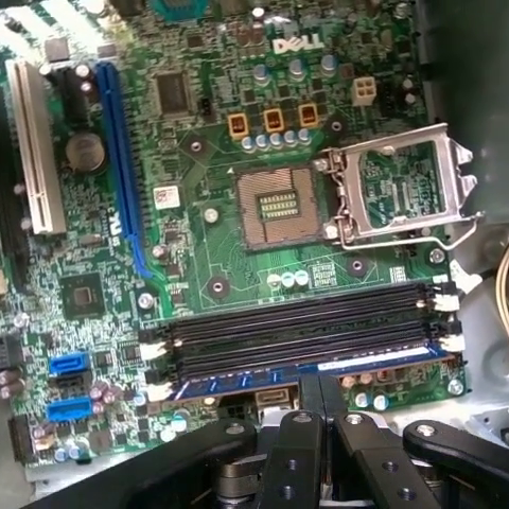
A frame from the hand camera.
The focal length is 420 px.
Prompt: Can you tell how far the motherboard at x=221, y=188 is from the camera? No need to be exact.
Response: approx. 0.22 m

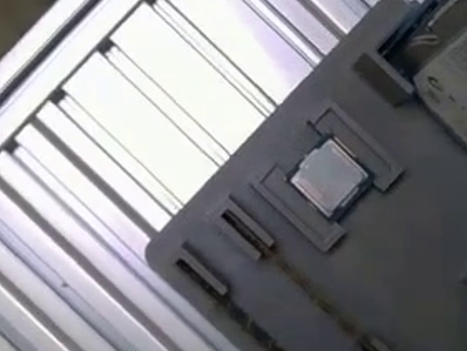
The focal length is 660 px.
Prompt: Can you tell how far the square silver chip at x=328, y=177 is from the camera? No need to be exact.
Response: approx. 0.36 m

